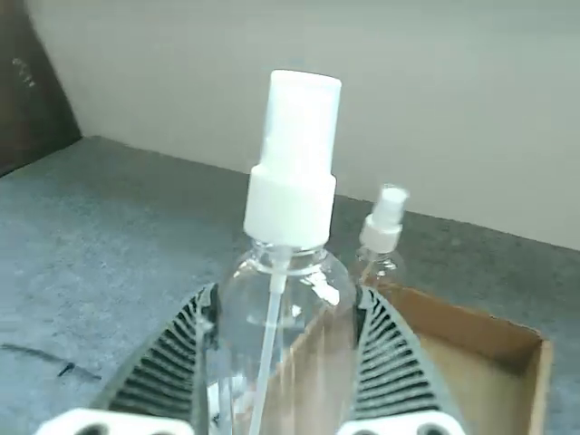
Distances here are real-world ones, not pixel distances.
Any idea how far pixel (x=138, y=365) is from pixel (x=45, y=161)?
About 65 cm.
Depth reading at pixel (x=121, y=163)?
About 60 cm.
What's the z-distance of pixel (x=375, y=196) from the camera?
About 48 cm.
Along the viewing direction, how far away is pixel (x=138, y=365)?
About 9 cm.
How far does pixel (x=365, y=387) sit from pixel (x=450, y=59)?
About 34 cm.
